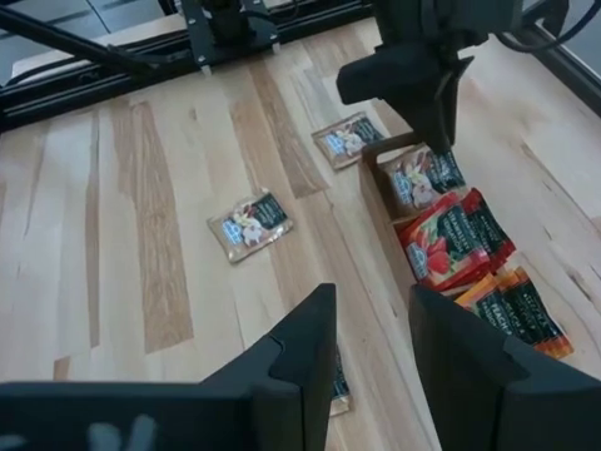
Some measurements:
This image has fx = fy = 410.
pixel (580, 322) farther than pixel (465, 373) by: 10.0 inches
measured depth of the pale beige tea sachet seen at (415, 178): 14.8 inches
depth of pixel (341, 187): 17.6 inches
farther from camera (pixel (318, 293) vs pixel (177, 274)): pixel (177, 274)
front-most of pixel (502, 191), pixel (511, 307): pixel (511, 307)
